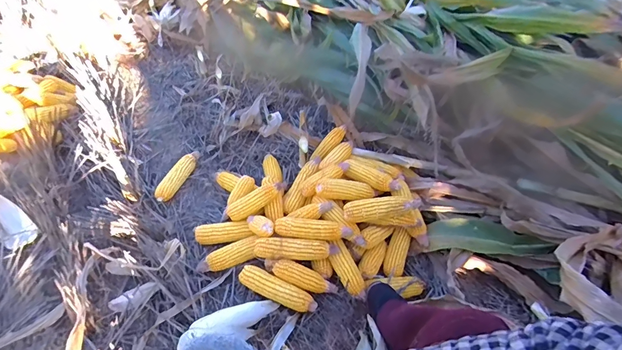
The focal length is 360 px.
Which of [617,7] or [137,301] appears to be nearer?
[137,301]

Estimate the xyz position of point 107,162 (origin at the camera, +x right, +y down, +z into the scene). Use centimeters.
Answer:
(-62.4, -3.8, 109.4)

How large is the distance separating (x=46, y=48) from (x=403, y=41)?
5.820 feet

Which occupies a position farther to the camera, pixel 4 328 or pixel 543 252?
pixel 543 252

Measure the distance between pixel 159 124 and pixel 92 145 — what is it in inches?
12.47

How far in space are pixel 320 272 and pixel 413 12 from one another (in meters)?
1.282

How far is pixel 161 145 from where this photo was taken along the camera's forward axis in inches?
54.20

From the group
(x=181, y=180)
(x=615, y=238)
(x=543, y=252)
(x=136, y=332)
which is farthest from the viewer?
(x=181, y=180)

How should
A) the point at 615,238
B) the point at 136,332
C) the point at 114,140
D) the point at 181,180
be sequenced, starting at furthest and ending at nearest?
the point at 114,140 → the point at 181,180 → the point at 136,332 → the point at 615,238

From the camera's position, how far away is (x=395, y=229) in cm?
105.5

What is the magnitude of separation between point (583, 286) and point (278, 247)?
632 millimetres

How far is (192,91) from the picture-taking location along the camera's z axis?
1.651 meters

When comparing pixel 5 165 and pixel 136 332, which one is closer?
pixel 136 332

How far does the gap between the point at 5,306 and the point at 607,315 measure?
1220 mm

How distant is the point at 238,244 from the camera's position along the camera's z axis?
984 mm

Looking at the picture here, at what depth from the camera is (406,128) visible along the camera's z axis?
1.293m

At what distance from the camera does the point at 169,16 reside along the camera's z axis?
2081mm

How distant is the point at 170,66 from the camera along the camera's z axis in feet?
6.069

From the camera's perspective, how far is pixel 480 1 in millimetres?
1530

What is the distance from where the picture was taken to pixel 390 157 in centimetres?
121.7

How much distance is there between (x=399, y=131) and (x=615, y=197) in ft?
2.108

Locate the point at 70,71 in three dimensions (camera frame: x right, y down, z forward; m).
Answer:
(-1.046, -0.449, 1.547)

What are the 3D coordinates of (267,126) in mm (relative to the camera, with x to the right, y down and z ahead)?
(-128, -143, 1058)
